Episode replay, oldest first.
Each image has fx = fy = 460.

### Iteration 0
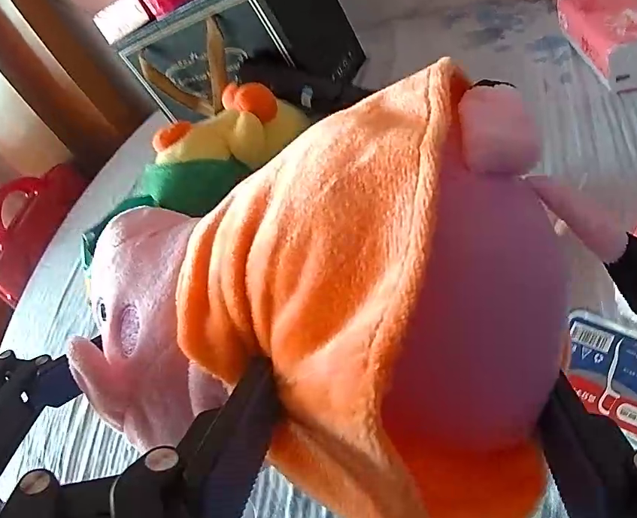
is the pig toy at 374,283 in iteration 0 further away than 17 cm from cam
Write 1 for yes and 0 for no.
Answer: 0

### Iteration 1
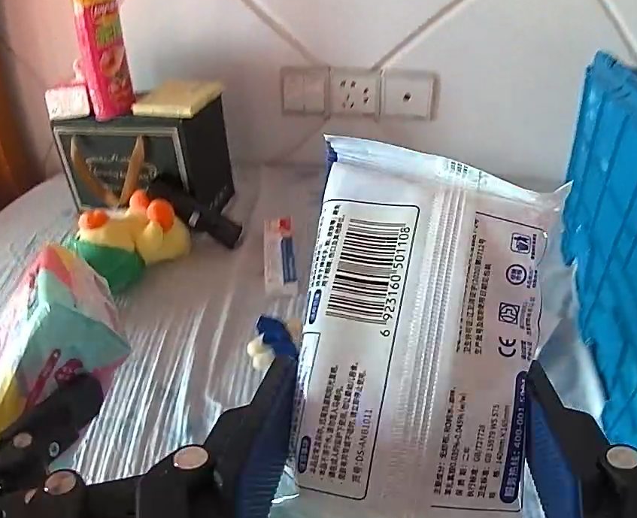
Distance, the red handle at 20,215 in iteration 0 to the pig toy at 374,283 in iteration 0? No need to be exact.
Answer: 90 cm
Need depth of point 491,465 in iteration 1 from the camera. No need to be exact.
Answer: 10 cm
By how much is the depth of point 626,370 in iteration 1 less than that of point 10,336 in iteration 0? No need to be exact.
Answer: 34 cm
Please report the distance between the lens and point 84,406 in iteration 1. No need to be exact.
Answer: 14 cm
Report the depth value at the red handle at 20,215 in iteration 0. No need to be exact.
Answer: 76 cm
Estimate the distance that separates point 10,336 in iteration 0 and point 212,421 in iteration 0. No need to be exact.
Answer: 71 cm
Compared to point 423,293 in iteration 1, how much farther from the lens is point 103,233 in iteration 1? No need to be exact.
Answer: 41 cm
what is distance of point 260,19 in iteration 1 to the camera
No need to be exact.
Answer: 64 cm
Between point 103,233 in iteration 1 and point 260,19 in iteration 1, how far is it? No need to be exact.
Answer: 39 cm
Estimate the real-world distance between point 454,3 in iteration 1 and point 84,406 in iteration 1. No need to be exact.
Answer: 66 cm
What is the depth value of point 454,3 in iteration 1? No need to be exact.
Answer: 57 cm
